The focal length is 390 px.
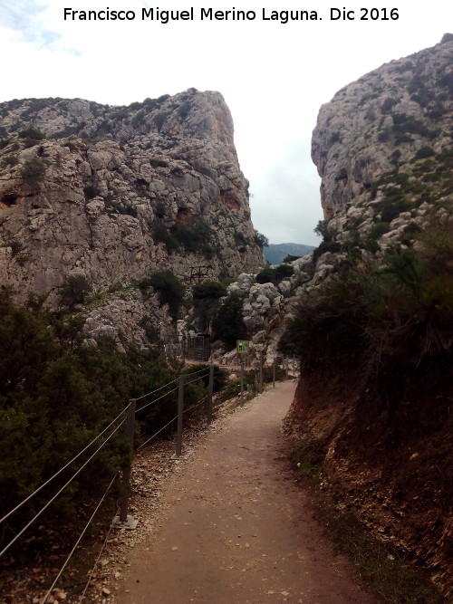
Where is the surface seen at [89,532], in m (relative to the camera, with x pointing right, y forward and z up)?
(-1.38, 3.89, -2.31)

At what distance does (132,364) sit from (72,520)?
23.7 ft

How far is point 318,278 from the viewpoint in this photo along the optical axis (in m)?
36.8

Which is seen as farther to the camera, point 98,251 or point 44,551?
point 98,251

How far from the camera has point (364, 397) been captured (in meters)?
5.28

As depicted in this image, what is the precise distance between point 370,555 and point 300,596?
32.0 inches

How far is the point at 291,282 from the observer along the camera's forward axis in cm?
4350

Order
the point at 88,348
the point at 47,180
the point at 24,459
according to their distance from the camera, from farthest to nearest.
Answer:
the point at 47,180 → the point at 88,348 → the point at 24,459

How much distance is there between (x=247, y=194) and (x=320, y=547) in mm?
75943

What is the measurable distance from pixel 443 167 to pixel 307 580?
53646mm

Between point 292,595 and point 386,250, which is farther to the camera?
point 386,250

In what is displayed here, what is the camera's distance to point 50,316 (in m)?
7.35

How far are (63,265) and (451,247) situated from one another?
41.7 meters

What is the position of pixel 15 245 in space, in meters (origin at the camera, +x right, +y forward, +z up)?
(-21.28, 39.12, 5.68)

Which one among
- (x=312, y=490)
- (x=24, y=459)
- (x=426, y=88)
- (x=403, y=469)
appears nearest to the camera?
(x=24, y=459)

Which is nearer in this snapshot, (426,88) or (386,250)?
(386,250)

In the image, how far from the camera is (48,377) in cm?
440

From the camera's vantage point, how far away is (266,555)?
4.14 meters

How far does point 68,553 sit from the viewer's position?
147 inches

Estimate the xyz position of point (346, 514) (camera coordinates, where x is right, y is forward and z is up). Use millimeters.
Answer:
(1394, 4496, -2472)

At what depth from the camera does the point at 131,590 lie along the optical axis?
339 cm

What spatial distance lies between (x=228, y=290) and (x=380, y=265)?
126ft

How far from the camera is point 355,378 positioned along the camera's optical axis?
273 inches
